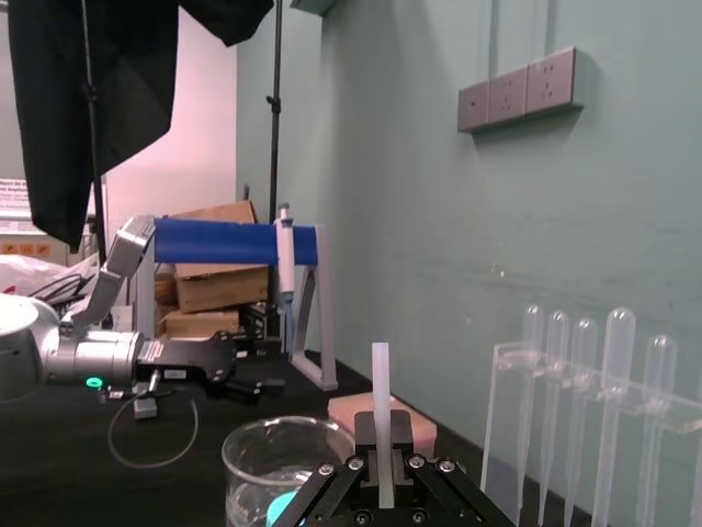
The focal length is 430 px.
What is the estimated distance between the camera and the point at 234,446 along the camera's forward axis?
1.001ft

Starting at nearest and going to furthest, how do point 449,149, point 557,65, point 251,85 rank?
point 557,65, point 449,149, point 251,85

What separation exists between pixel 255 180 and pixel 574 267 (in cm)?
196.1

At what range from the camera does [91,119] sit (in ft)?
3.625

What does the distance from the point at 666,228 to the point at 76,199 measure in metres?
1.348

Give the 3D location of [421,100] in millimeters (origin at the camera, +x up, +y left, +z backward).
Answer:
(423, -165, -1071)

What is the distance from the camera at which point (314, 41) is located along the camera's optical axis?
1.619m

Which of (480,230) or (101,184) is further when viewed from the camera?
(101,184)

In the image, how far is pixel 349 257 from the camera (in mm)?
1401

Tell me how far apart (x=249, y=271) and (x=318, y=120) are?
74.0 cm

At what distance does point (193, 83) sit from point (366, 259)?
1.923m

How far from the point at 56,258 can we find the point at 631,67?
1.933 m

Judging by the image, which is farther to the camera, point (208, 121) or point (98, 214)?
point (208, 121)

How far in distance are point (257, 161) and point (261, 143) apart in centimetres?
11.0

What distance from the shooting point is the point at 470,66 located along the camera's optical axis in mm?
929

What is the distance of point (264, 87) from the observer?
2.223 m

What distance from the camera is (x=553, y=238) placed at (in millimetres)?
760

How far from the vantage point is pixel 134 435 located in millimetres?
534

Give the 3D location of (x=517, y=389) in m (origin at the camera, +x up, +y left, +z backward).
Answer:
(-0.094, -0.128, -0.339)

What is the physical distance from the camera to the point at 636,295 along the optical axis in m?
0.641

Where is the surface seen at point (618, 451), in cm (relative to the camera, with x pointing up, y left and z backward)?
(-27.3, -39.5, -64.3)

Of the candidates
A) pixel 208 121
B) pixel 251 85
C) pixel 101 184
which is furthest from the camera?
pixel 208 121
